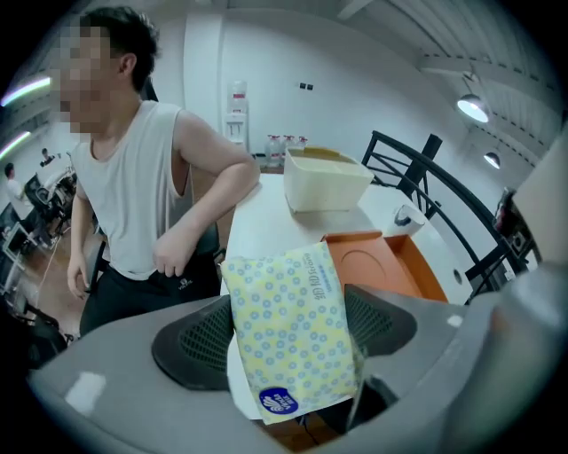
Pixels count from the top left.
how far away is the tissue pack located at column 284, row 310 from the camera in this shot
7.5 centimetres
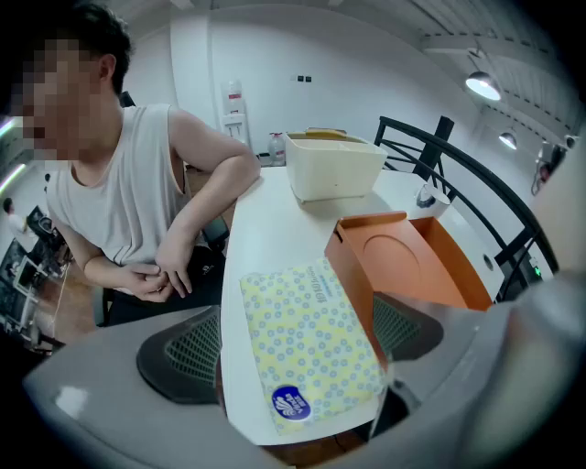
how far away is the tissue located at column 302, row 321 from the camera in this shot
14.8 centimetres
